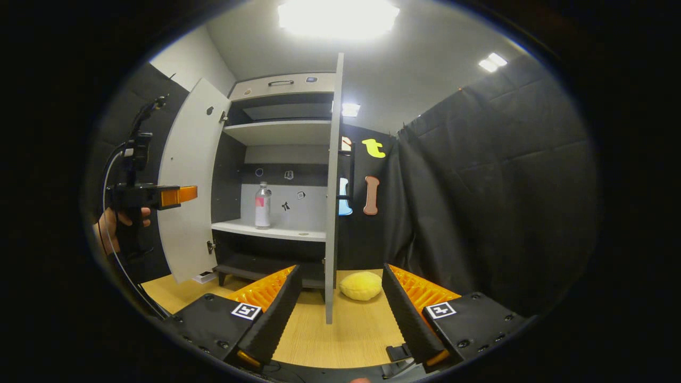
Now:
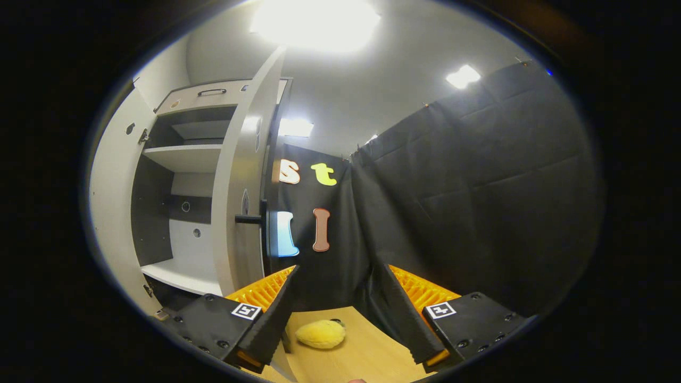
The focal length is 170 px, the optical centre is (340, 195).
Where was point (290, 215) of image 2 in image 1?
[346, 180]
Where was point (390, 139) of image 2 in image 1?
[432, 118]
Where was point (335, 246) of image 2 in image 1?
[383, 210]
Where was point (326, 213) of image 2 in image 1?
[376, 180]
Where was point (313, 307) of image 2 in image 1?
[357, 266]
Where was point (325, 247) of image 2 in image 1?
[374, 211]
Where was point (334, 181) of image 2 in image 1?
[383, 154]
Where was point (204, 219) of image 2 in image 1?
[274, 180]
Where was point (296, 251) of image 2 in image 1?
[349, 211]
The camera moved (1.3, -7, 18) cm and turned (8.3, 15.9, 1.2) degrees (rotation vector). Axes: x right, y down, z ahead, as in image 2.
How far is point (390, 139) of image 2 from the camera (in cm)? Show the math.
Match in image 1: (432, 118)
Lens distortion: too large to triangulate
Depth by eye ≈ 107.5 cm
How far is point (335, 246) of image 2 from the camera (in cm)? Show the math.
Match in image 1: (383, 210)
Lens distortion: too large to triangulate
Depth by eye ≈ 111.6 cm
